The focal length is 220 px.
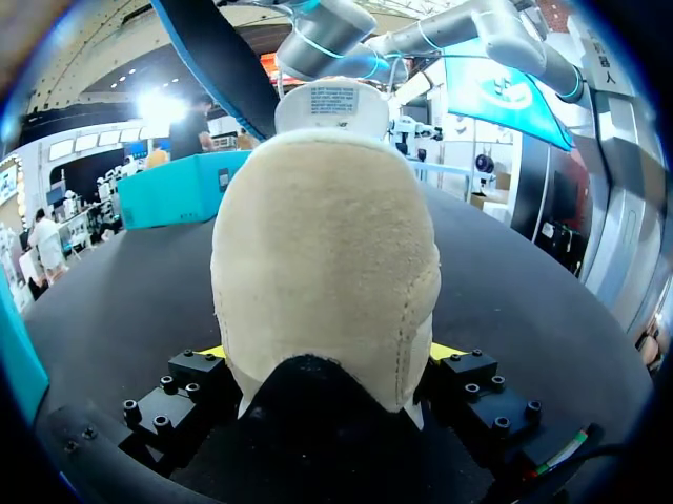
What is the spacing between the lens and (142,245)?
30.5 centimetres

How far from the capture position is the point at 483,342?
0.426 ft

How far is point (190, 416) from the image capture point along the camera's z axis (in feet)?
0.14

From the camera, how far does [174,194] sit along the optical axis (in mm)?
365

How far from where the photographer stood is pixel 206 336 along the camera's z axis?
0.14 metres

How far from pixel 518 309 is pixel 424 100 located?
6.05 metres

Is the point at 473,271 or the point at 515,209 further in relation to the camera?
the point at 515,209

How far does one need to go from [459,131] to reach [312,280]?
468.4 cm

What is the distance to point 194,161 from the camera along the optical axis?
0.34m

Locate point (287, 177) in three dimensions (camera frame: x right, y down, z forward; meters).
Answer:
(-0.011, -0.018, 0.048)

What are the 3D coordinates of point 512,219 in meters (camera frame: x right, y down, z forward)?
(1.520, -0.321, 1.425)

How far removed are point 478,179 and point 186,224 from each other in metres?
2.84

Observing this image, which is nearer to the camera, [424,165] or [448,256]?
[448,256]

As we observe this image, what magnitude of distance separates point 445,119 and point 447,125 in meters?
0.18

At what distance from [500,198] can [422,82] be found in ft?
14.48

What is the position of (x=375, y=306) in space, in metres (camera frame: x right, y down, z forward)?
(0.010, 0.012, 0.053)

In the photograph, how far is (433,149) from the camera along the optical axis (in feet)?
13.60

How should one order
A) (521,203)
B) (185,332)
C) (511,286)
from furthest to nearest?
1. (521,203)
2. (511,286)
3. (185,332)

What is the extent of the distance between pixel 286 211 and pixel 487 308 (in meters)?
0.20

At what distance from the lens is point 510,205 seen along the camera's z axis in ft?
4.68

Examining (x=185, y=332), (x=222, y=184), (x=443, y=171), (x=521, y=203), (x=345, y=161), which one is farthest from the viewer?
(x=443, y=171)

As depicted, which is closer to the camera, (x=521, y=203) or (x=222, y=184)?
(x=222, y=184)

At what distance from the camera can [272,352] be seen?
0.178 ft
